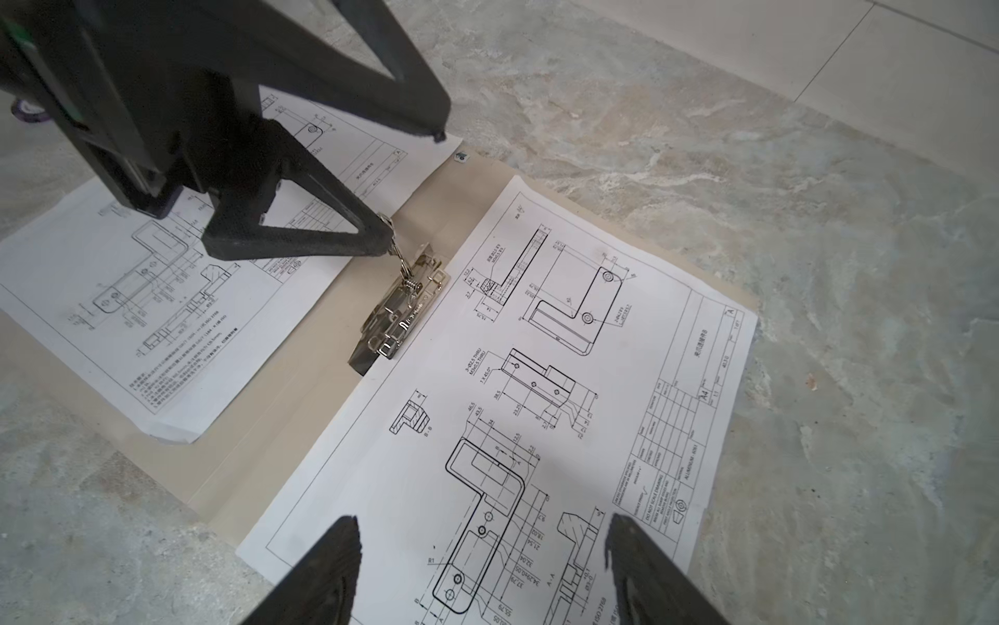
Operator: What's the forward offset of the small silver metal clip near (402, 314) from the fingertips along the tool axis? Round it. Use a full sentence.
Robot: The forward offset of the small silver metal clip near (402, 314) from the gripper's fingertips along the gripper's pointing direction is 16 centimeters.
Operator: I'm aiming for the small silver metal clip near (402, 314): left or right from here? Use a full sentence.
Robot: Relative to the end effector, the small silver metal clip near (402, 314) falls on the left.
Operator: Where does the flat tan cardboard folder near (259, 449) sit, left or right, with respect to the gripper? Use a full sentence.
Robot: The lateral correction needed for the flat tan cardboard folder near (259, 449) is to the left.
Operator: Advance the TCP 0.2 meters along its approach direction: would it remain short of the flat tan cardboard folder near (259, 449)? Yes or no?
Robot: No.
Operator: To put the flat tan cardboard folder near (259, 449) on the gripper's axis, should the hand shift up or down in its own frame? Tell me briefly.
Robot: It's down in the gripper's frame.
